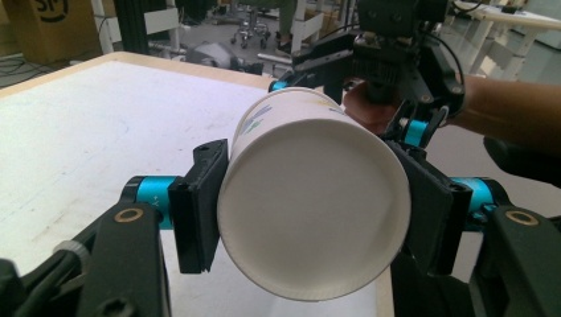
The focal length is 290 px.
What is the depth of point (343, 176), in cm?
8.0
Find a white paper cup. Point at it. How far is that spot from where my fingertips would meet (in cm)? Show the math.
Where the fingertips would meet: at (307, 174), depth ≈ 11.2 cm
White paper cup: at (314, 201), depth ≈ 8.1 cm
Forward = object depth − fingertip depth = 8.1 − 11.2 = -3.1 cm
Right of the fingertips ≈ -0.1 cm
Down from the fingertips ≈ 0.6 cm
Total distance = √(forward² + right² + down²) = √((-3.1)² + (-0.1)² + 0.6²) = 3.2 cm
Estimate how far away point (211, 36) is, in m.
3.272
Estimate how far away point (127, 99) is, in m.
0.429
